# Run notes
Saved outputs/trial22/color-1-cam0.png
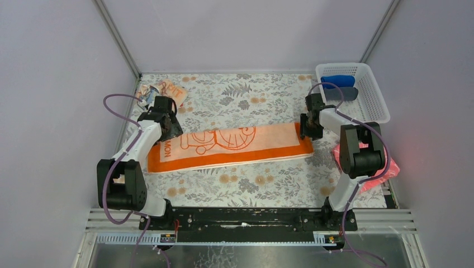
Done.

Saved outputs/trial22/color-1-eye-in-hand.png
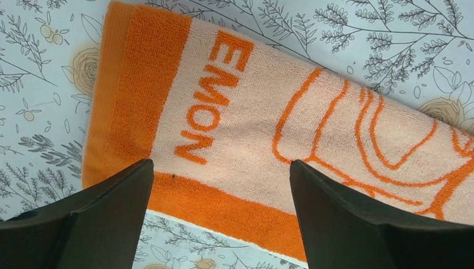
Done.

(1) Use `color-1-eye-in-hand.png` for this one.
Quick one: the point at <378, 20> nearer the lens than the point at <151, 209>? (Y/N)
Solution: Y
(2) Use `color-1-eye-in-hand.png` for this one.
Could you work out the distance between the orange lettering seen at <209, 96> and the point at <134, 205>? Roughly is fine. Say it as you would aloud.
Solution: eleven centimetres
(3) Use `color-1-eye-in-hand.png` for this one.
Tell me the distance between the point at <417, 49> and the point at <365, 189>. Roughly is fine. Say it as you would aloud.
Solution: twelve centimetres
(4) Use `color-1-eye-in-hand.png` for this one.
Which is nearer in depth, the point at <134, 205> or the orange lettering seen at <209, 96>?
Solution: the point at <134, 205>
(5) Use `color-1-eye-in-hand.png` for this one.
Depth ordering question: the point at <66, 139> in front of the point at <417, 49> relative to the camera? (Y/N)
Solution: N
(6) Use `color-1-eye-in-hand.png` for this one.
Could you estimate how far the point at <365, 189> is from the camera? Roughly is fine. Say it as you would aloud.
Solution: twenty-three centimetres
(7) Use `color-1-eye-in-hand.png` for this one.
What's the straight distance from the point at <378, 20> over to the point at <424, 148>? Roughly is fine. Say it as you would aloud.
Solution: eleven centimetres
